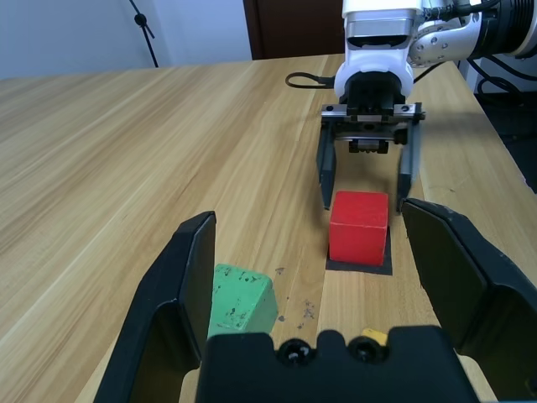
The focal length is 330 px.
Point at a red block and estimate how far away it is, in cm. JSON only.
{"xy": [358, 220], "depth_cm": 24.3}
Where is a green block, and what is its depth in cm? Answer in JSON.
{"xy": [245, 308], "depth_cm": 19.4}
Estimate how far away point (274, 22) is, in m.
1.86
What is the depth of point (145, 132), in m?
0.51
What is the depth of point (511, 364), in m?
0.07
